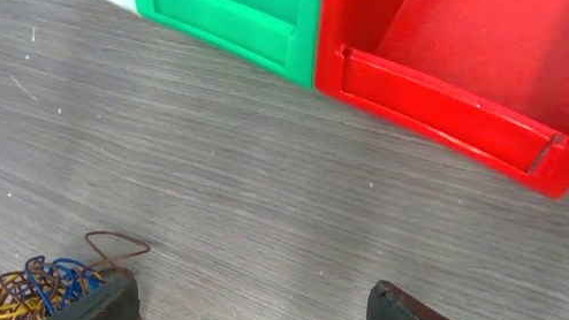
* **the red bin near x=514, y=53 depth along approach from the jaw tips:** 133 millimeters
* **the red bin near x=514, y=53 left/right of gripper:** Right
